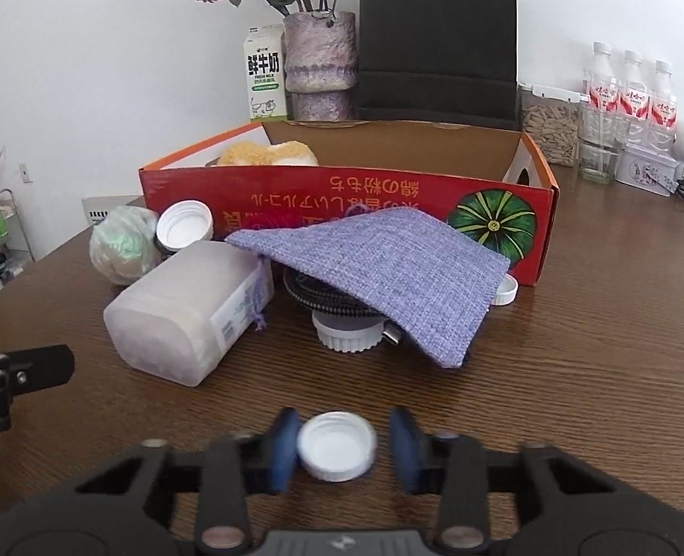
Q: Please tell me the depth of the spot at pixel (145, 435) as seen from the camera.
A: 6.6 inches.
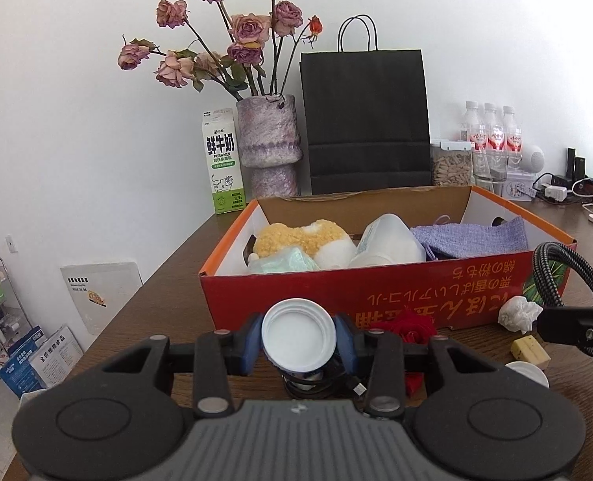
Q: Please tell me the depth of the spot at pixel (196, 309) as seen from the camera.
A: 11.7 inches.
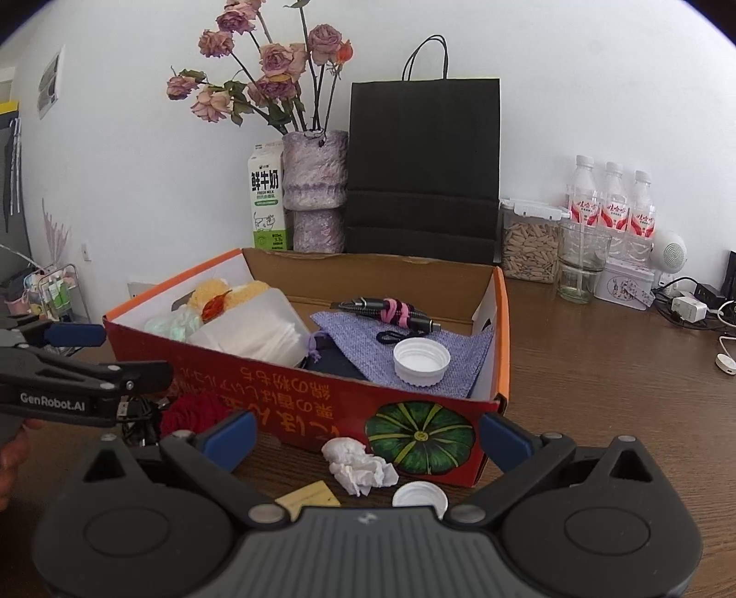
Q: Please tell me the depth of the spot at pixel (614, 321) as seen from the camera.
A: 15.3 inches.
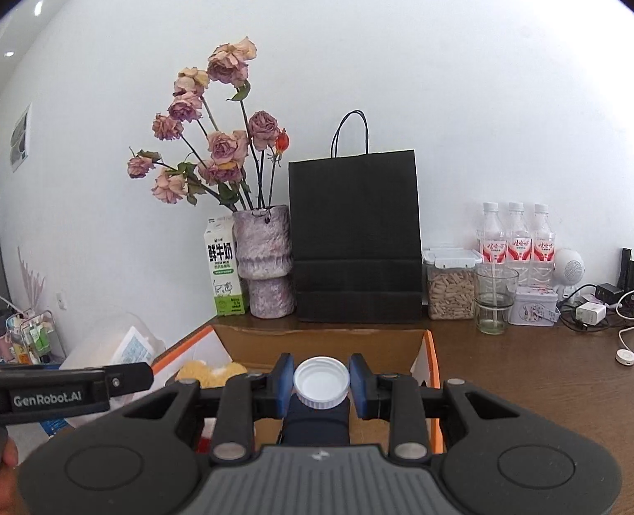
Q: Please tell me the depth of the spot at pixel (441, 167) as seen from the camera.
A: 23.9 inches.
